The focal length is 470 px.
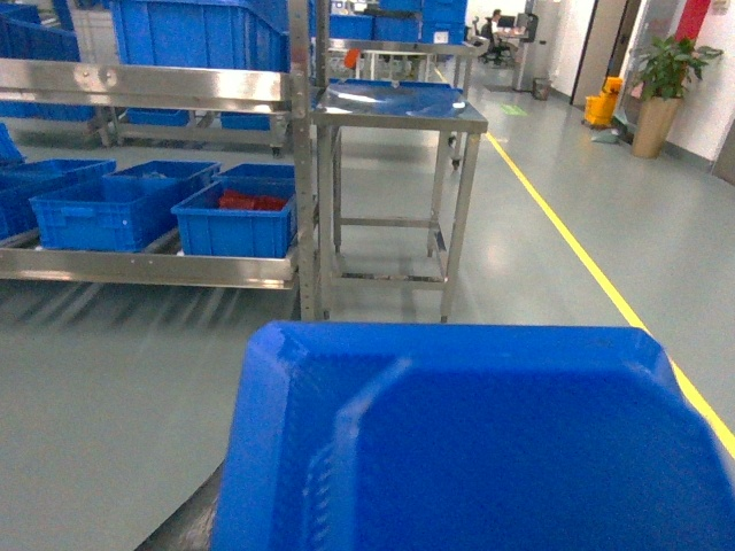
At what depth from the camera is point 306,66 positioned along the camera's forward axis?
1.24 m

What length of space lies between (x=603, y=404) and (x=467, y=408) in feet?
0.07

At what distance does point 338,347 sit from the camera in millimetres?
76

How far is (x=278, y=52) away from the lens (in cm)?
145.2

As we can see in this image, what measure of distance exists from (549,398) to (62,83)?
1.49m

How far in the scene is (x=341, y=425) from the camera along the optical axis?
6.4 cm

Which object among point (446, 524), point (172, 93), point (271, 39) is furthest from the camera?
point (271, 39)

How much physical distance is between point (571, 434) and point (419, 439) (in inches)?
0.89

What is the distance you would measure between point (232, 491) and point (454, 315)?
1889 millimetres

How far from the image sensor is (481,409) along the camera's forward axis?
0.07m

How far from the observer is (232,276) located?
1.49 m

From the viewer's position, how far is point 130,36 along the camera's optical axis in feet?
3.74

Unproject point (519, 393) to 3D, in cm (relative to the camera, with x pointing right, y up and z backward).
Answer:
(2.1, -1.6, -6.9)

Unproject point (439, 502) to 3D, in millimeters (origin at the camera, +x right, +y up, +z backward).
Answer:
(8, -29, -62)

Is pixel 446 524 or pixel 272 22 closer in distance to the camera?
pixel 446 524

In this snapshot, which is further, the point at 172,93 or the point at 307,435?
the point at 172,93

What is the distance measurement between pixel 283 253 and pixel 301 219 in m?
0.13

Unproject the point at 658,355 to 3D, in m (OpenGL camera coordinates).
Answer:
(0.048, -0.012, -0.079)

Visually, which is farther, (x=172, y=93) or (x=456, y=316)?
(x=456, y=316)

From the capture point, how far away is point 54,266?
148.4 centimetres

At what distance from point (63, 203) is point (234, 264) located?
22.73 inches

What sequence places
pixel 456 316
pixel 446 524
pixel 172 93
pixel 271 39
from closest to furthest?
pixel 446 524
pixel 172 93
pixel 271 39
pixel 456 316

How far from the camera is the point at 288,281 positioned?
1.53m
